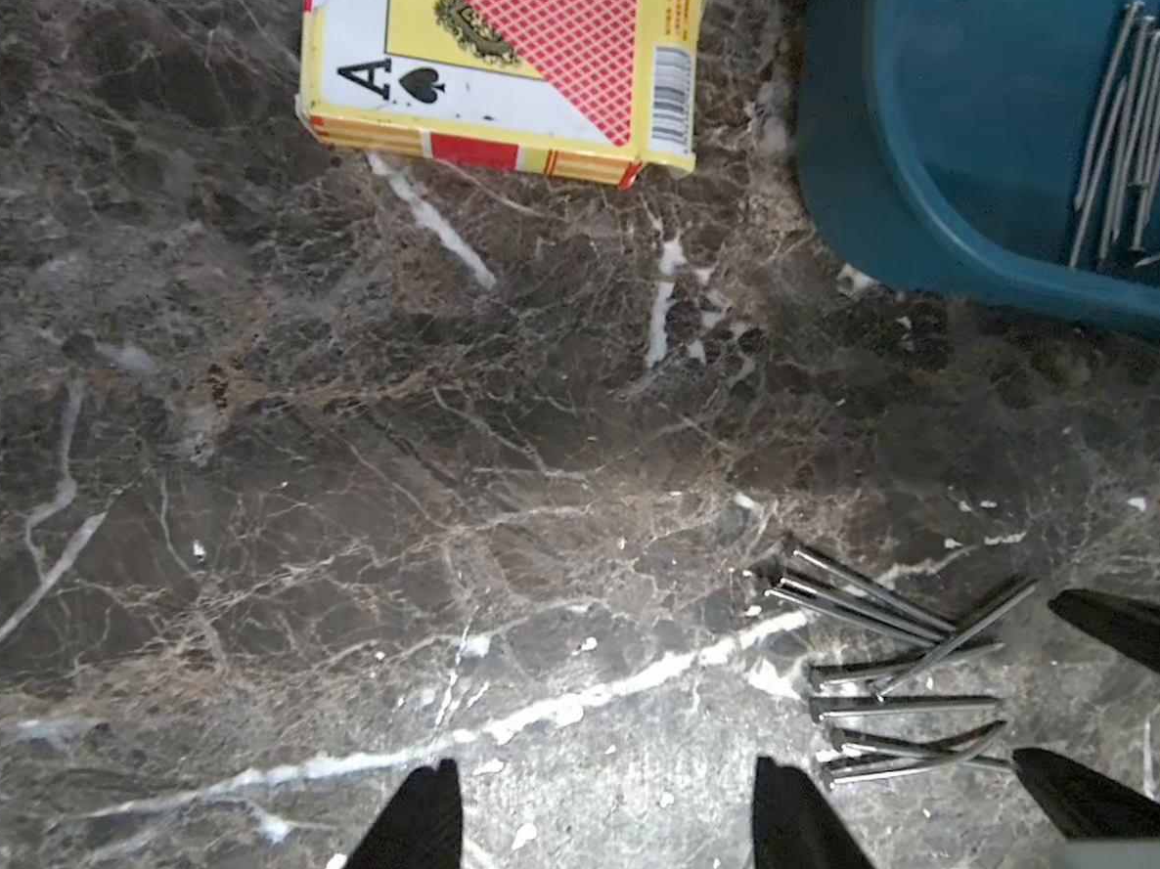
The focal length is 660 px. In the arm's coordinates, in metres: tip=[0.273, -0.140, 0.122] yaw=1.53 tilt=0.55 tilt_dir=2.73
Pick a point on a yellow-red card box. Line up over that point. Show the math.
Yellow-red card box: at (501, 16)
Going straight down, the gripper lands at: (535, 617)
Gap right in the image ~ -0.012 m
Gap up in the image ~ 0.160 m
Image right, in the arm's axes = (cos(yaw), sin(yaw)) = (cos(1.53), sin(1.53)) = (0.041, 0.999)
Image up, in the arm's axes = (-sin(yaw), cos(yaw)) = (-0.999, 0.041)
Move = gap right * image right + gap up * image up = -0.012 * (0.041, 0.999) + 0.160 * (-0.999, 0.041) = (-0.160, -0.005) m
New position = tip + move = (0.273, -0.140) + (-0.160, -0.005) = (0.113, -0.145) m
Length of the move = sqrt((-0.160)**2 + (-0.005)**2) = 0.160 m
Lined up before moving (within 0.02 m)? 0.160 >= 0.02, so no
